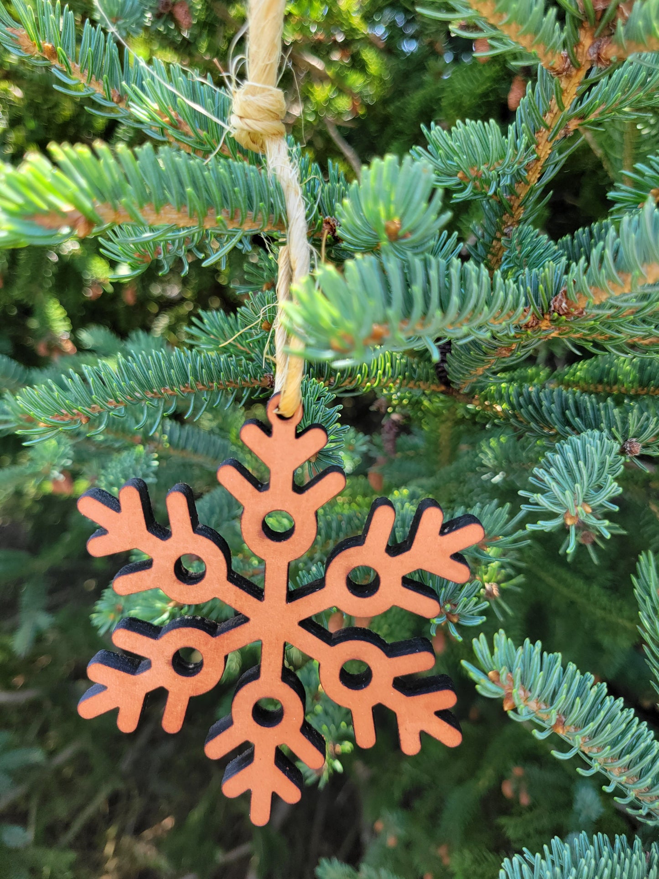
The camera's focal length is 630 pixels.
- the brown twig near (344, 147) depth (from camera): 21.8 cm
